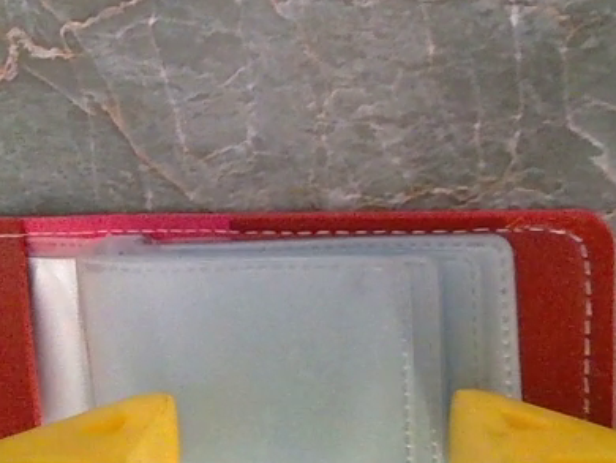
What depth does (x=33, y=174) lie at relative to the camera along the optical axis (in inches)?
4.63

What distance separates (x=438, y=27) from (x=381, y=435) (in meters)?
0.063

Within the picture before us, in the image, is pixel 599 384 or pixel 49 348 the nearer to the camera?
pixel 599 384

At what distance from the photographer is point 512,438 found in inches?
2.98

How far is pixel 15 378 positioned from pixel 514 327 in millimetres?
96

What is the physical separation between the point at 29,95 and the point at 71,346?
0.157 feet

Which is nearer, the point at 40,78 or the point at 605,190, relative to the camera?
the point at 605,190

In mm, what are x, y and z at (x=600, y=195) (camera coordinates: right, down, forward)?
(41, -5, 87)

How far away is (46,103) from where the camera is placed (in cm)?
11.3

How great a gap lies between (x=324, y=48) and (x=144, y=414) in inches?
2.32

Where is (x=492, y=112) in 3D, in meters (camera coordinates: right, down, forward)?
(0.027, -0.017, 0.088)

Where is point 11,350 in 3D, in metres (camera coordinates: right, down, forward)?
(-0.058, 0.023, 0.123)

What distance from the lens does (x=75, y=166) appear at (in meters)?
0.114

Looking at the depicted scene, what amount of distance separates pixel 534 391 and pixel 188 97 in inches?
2.83

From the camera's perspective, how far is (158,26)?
102 mm

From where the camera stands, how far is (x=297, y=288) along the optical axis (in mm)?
98

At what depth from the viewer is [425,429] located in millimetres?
98

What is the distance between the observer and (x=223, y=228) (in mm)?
106

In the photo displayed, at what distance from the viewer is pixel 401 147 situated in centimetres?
9.4

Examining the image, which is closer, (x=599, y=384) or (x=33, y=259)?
(x=599, y=384)
